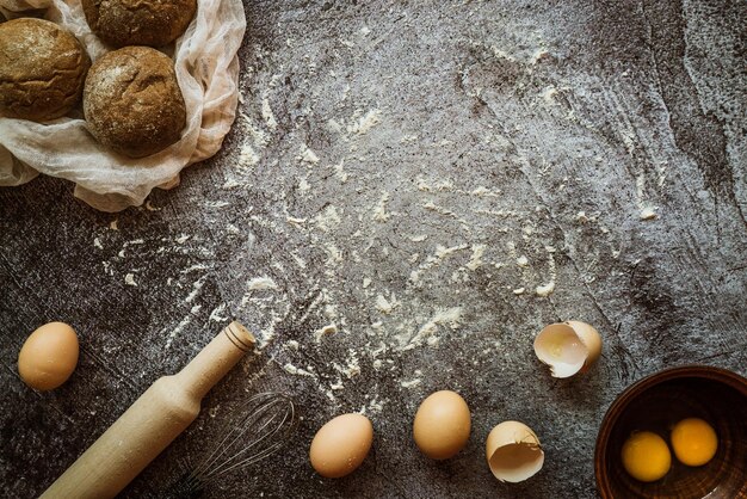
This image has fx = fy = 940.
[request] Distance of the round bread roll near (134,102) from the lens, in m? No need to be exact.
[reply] About 0.76 m
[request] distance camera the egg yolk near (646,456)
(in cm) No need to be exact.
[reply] About 75 cm
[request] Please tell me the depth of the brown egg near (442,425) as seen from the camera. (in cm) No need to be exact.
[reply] About 74 cm
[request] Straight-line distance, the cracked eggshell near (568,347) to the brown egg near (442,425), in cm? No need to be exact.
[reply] About 12 cm
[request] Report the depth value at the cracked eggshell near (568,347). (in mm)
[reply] About 766 mm
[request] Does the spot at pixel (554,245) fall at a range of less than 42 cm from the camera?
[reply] No
